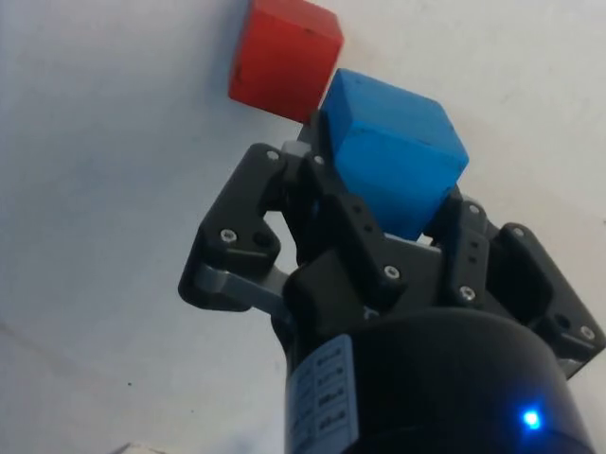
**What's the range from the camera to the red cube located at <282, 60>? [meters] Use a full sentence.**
In this image, the depth of the red cube located at <282, 60> is roughly 0.30 meters.

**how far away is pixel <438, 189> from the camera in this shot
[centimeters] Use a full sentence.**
From where the picture was taken, pixel <438, 189> is about 21 centimeters away.

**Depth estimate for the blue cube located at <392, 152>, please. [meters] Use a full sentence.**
From where the picture was taken, the blue cube located at <392, 152> is about 0.20 meters away.

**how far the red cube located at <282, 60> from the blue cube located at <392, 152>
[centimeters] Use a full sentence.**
From the red cube located at <282, 60> to the blue cube located at <392, 152> it is 13 centimeters.

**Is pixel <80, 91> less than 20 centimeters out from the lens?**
no

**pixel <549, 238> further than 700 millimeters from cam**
no

